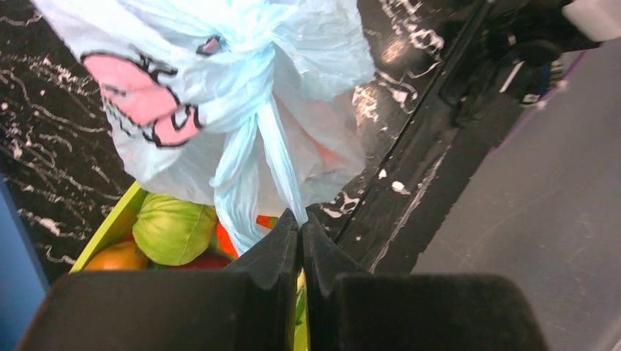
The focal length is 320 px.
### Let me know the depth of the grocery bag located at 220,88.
12.7 centimeters

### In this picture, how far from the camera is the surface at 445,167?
43.5 centimeters

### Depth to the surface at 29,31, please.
36.5 centimeters

